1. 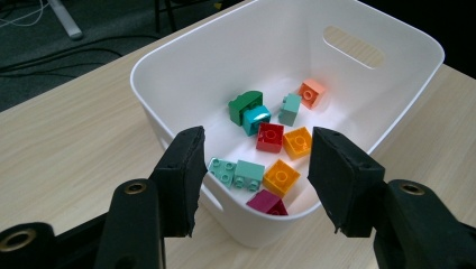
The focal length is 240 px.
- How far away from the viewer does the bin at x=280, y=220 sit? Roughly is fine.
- Somewhere near 5 inches.
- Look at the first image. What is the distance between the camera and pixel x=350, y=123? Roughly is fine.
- It's roughly 14 inches from the lens.
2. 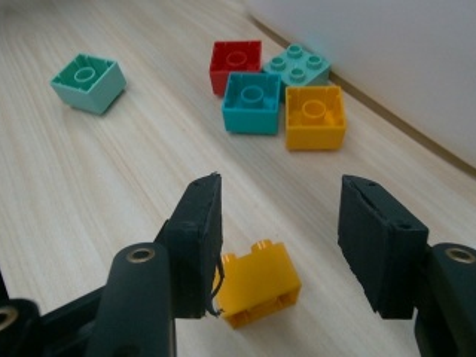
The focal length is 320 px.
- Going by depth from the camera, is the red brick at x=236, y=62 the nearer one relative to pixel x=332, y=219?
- No.
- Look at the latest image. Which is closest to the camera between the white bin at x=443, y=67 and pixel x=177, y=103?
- The white bin at x=443, y=67 is in front.
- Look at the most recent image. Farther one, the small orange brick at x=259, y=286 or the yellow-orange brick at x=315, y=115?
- The yellow-orange brick, I'd say.
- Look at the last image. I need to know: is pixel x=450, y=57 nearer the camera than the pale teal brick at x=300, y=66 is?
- Yes.
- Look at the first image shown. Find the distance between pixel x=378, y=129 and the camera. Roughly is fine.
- Approximately 12 inches.
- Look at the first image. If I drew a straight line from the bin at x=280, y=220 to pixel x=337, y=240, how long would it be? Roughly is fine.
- About 7 inches.
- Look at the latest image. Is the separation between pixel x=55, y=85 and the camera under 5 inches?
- No.
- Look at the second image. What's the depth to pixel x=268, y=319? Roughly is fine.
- Maybe 6 inches.
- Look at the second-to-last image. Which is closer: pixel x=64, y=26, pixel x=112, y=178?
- Pixel x=112, y=178 is the nearer one.
